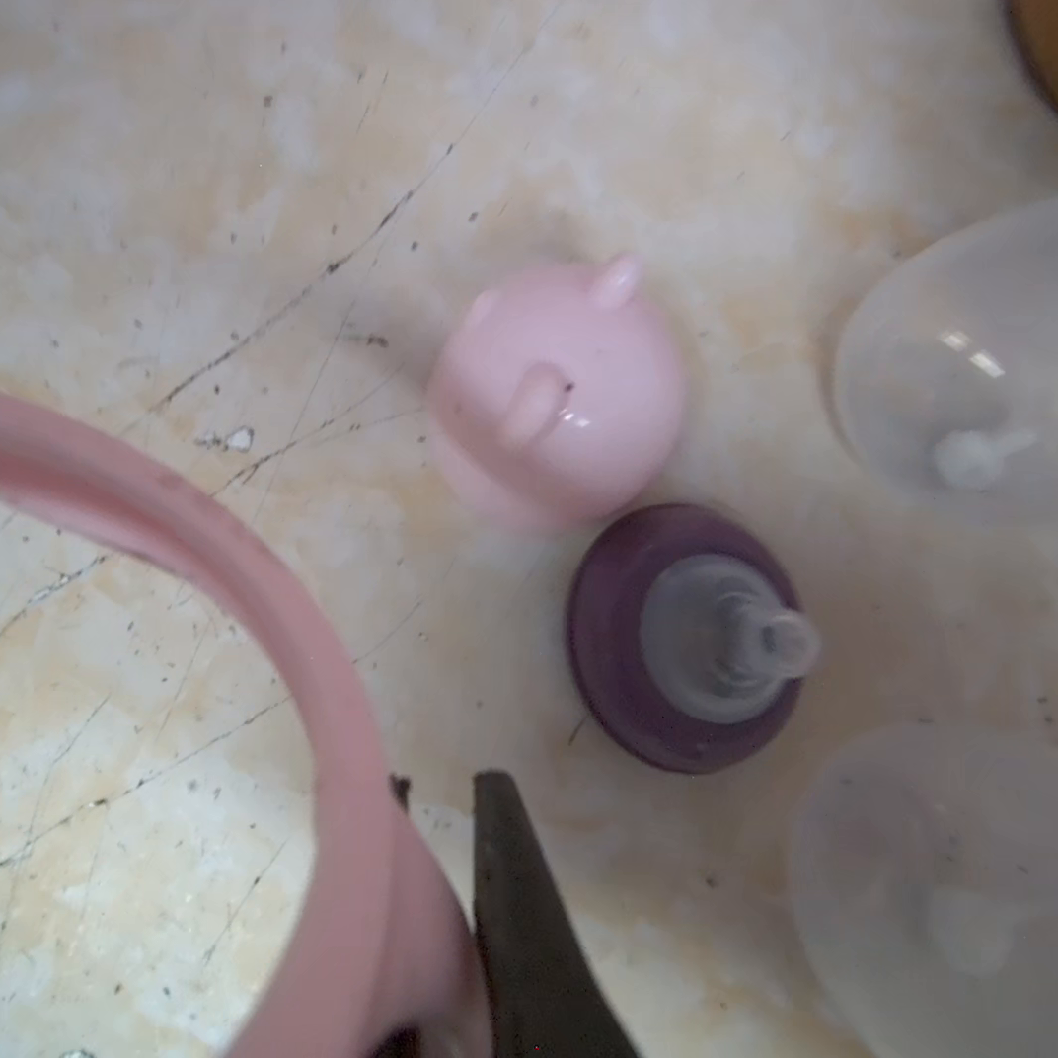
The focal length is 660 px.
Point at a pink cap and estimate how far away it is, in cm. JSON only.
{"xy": [557, 389], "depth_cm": 15.0}
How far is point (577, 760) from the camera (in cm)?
18.4
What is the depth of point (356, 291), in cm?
20.2
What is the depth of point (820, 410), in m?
0.22
